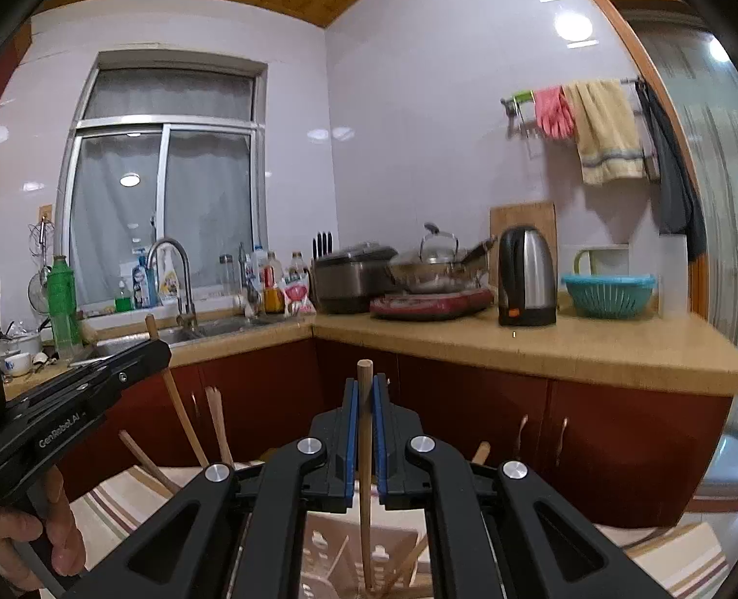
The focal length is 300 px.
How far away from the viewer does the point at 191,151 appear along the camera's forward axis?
130.3cm

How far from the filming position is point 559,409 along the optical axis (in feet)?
1.346

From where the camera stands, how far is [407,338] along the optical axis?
2.126ft

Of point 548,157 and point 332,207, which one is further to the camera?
point 332,207

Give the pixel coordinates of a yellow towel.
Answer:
[605, 130]

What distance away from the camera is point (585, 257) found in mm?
648

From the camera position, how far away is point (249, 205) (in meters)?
1.547

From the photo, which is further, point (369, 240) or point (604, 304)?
point (369, 240)

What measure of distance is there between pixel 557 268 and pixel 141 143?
199.3cm

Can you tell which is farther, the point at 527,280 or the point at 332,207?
the point at 332,207

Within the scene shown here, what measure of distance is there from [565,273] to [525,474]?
81.4 cm

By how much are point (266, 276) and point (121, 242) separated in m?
0.810

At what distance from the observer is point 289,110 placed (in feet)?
4.919

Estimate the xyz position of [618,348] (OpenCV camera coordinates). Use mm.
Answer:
(430, 78, 373)

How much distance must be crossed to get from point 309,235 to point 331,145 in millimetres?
638

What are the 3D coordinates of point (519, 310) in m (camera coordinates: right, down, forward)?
(0.334, 0.022, 0.602)

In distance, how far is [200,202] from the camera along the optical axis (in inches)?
54.00

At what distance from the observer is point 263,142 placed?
1424 mm

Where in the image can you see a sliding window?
(167, 193)
